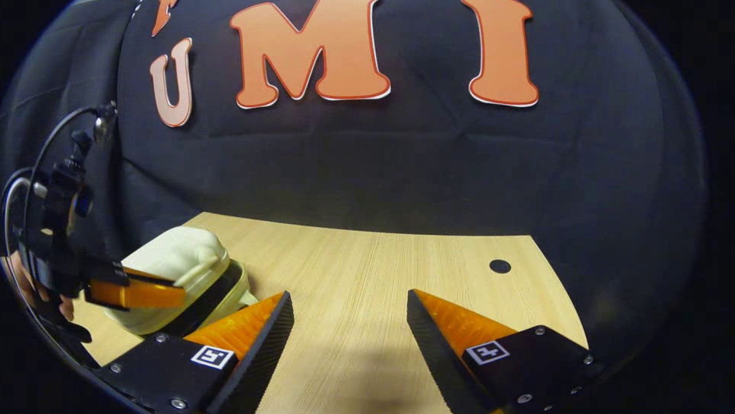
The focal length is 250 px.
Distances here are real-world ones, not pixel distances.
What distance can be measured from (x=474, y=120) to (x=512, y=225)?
1.074 ft

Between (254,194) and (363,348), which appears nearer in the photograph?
(363,348)

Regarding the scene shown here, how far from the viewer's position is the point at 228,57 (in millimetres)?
414

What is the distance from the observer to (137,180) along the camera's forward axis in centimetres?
68.4

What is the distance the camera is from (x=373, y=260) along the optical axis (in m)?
0.552

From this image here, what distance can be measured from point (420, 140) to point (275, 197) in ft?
1.382

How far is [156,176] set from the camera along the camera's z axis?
2.248ft

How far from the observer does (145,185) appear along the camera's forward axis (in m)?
0.700

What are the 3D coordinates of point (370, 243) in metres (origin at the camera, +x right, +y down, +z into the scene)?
(0.008, 0.105, 0.615)

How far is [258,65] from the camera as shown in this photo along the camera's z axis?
41.9cm

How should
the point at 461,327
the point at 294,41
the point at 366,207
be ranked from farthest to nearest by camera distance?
the point at 366,207 > the point at 294,41 > the point at 461,327

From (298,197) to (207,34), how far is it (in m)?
0.597

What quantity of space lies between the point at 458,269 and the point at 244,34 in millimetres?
789

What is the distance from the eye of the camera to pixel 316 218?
66.1 centimetres

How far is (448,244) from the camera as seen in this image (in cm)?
59.2

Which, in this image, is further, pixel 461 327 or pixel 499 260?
pixel 499 260

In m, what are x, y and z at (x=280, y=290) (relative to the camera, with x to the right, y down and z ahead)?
(-0.175, 0.200, 0.458)

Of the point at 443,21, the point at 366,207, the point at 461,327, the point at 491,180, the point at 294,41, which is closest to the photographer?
the point at 461,327

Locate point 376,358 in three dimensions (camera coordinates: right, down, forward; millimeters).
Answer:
(20, 272, 317)

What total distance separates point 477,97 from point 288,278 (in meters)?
0.574

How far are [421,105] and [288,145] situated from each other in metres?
0.317

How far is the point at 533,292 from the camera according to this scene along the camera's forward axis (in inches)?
15.77

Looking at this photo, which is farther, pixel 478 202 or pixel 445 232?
pixel 445 232
